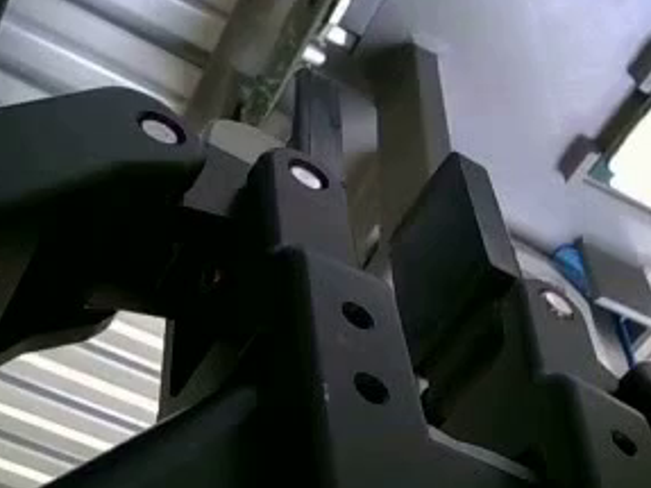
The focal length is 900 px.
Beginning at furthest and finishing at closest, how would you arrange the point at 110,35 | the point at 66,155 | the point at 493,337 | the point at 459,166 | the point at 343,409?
1. the point at 110,35
2. the point at 459,166
3. the point at 493,337
4. the point at 66,155
5. the point at 343,409

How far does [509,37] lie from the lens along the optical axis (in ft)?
1.062

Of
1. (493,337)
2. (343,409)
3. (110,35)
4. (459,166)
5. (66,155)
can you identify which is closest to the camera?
(343,409)

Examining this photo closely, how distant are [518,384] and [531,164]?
0.845 ft

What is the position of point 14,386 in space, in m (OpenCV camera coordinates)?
(-0.150, 0.069, 0.442)

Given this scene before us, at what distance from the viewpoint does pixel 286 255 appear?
9.7cm

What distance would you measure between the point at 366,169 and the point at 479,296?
0.764 ft

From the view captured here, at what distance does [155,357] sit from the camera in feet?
1.410

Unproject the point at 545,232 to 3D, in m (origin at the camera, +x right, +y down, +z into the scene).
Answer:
(0.092, -0.005, 0.372)

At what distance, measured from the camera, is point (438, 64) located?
320 millimetres

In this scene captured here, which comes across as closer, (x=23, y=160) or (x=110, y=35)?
(x=23, y=160)

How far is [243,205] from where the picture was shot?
11.3 cm

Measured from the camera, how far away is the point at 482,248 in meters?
0.128

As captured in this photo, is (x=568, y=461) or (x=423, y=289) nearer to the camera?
(x=568, y=461)

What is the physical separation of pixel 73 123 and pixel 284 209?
0.026 metres

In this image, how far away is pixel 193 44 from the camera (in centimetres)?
33.6

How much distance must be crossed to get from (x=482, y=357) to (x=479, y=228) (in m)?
0.021

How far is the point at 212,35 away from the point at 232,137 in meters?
0.218

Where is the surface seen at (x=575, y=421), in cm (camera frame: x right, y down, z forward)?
(2.5, 1.8, 9.2)

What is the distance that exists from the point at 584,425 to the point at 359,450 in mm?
30

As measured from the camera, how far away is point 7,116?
0.096m

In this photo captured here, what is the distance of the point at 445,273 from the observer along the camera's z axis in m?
0.135
